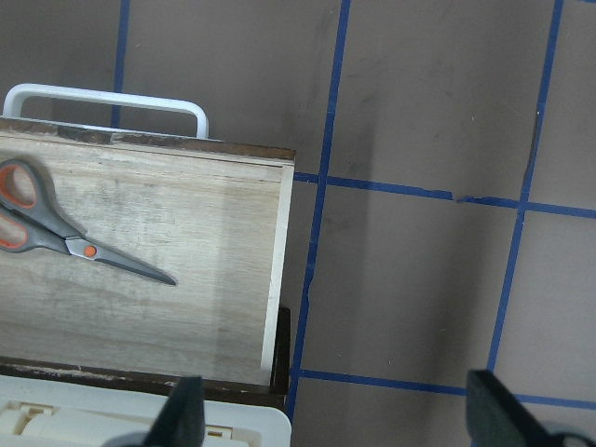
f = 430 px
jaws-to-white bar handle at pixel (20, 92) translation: Left: 24.6 cm, up: 14.9 cm, forward: 21.2 cm
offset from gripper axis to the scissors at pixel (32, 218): Left: 25.5 cm, up: 4.2 cm
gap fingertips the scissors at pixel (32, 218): 34.8 cm
